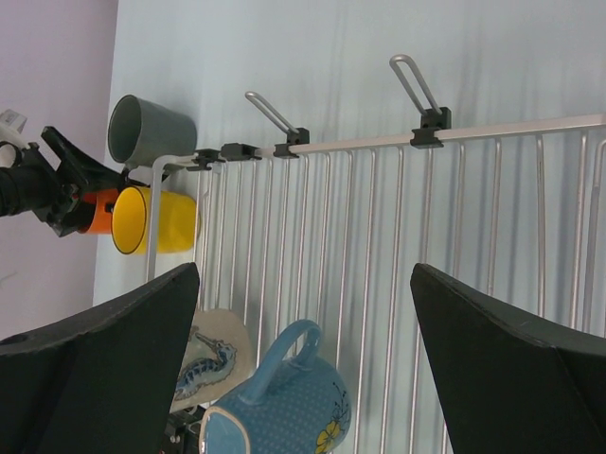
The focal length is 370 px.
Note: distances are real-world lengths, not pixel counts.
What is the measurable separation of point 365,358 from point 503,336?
0.938 ft

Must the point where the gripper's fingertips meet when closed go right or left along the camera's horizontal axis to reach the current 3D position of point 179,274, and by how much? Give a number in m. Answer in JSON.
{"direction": "left", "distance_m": 0.043}

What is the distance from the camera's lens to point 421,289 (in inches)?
5.41

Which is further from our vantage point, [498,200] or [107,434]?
[498,200]

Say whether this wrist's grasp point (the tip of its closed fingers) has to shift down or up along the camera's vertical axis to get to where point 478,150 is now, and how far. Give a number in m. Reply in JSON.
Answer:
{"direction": "up", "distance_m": 0.080}

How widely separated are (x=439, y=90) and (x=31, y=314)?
79.2 centimetres

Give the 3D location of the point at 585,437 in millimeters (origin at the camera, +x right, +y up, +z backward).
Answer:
(46, -35, -61)

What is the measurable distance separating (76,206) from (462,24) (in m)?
0.47

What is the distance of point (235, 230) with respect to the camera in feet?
1.53

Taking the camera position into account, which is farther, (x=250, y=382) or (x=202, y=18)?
(x=202, y=18)

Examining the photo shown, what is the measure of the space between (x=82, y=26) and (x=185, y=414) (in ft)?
2.43

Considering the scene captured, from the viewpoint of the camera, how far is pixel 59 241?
721 millimetres

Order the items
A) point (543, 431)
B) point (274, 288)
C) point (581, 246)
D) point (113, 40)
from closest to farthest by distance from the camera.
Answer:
point (543, 431), point (581, 246), point (274, 288), point (113, 40)

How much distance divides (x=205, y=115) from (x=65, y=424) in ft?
1.63

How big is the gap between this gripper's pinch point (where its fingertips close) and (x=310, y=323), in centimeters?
16.0

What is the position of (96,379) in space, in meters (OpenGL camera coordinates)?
(-0.045, -0.032, -0.078)

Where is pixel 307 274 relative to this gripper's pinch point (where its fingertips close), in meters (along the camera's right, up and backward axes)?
(0.001, -0.031, -0.246)

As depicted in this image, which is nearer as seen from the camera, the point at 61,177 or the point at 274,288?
the point at 274,288

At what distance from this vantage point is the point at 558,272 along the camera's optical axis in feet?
0.85

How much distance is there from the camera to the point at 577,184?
25.6 cm

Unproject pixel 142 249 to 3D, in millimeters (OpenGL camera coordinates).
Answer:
(-202, -24, -453)

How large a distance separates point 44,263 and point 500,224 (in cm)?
77.9

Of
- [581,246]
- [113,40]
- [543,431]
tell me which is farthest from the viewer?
[113,40]

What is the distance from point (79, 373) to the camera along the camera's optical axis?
0.236ft

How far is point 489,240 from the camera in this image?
0.29m

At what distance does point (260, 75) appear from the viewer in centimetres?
45.4

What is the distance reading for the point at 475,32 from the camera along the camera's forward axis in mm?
302
